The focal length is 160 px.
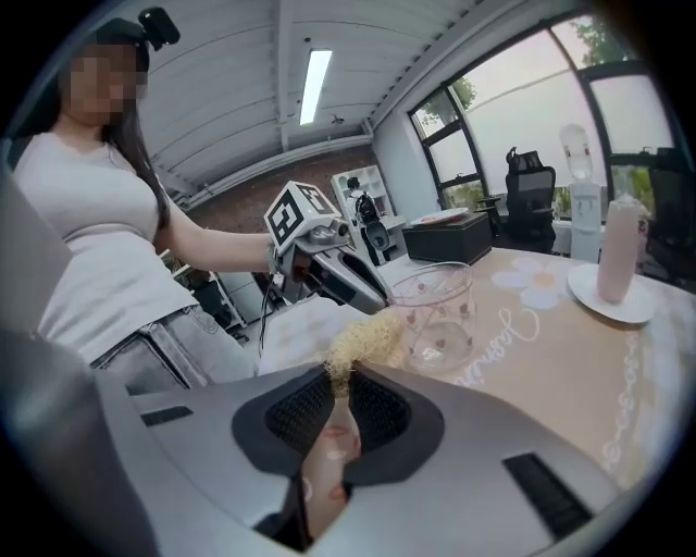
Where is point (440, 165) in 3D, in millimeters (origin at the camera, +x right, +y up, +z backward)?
(1643, 1952, -2192)

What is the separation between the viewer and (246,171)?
7.428 feet

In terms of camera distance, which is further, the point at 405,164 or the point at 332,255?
the point at 405,164

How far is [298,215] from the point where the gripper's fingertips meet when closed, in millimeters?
145

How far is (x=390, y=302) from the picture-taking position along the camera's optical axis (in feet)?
0.610

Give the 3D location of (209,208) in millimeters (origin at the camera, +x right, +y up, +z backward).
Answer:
(-2509, 1373, -2417)

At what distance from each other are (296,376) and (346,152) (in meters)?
3.881

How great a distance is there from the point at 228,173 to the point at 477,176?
13.544 feet

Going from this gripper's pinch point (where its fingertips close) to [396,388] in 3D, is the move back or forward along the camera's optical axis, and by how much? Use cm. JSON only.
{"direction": "back", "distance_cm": 3.8}

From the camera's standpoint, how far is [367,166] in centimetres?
302.5

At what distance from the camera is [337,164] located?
2.898m

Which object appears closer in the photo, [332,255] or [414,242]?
[332,255]

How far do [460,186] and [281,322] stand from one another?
313.8 cm

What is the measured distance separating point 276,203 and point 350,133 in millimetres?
3917

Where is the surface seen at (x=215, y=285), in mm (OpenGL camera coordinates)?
(-1817, -57, -1998)

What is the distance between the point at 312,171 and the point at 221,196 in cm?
180.2

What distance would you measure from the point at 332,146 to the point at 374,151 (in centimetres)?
99.7

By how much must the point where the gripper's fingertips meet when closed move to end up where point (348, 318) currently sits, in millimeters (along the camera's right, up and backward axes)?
(17, -19, -211)

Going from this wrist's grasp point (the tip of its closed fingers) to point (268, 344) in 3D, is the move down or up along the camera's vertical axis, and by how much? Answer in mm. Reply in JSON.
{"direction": "down", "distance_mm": 84}

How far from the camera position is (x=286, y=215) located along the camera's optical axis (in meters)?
0.178

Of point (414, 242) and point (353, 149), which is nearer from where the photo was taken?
point (414, 242)

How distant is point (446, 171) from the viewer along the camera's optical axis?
7.113 feet

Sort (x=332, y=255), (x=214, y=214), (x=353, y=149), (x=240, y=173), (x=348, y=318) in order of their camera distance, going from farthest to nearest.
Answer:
(x=353, y=149), (x=214, y=214), (x=240, y=173), (x=348, y=318), (x=332, y=255)

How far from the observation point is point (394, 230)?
3.339m

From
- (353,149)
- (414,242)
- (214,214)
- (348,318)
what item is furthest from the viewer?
(353,149)

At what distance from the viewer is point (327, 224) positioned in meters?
0.212

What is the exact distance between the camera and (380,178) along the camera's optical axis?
2.990 m
